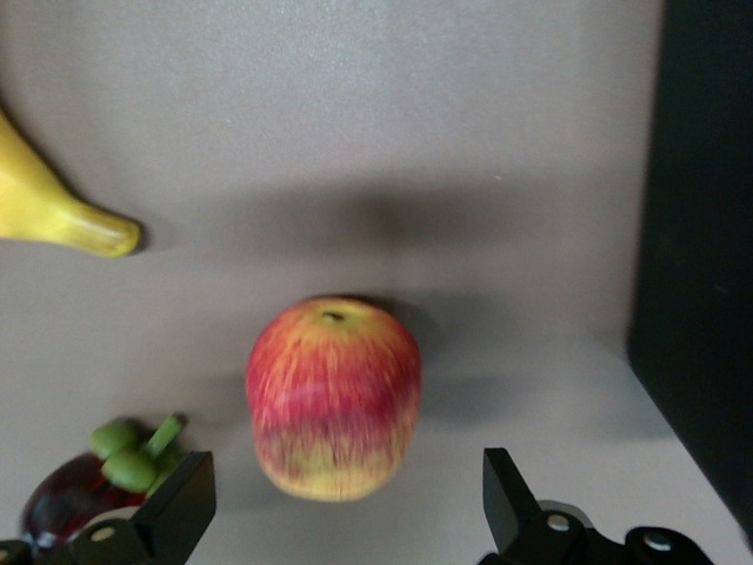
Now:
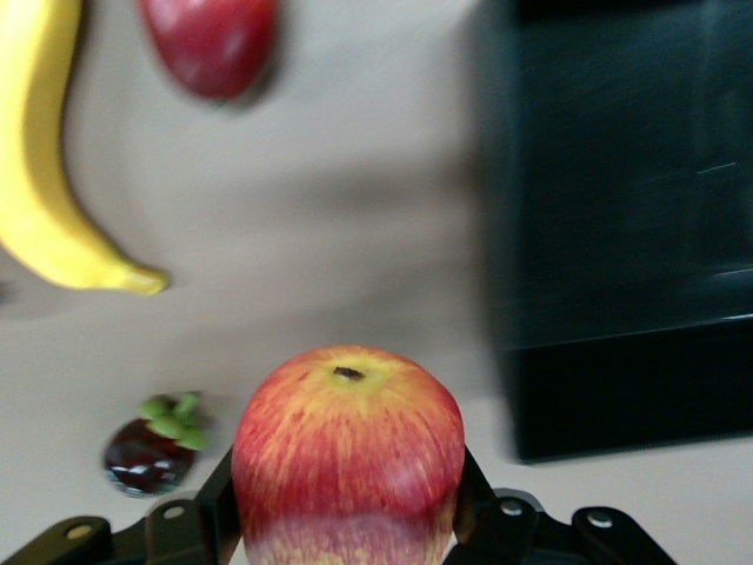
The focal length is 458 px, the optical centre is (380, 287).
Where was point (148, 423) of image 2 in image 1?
[104, 463]
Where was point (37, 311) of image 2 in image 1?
out of view
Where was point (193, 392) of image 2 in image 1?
[174, 415]
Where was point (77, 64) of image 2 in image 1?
out of view
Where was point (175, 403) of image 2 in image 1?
[148, 432]
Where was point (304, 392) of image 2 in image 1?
moved
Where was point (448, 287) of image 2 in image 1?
[581, 269]
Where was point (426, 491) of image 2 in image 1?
moved
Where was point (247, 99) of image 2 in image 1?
out of view
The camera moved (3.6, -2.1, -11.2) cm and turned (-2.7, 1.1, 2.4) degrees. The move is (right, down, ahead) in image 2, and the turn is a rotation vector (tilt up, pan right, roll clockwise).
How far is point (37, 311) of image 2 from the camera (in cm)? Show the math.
Match in image 1: out of view, so can't triangulate
Depth ≈ 30.7 cm
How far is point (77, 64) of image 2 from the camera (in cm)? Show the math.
Match in image 1: out of view, so can't triangulate
Depth ≈ 24.7 cm
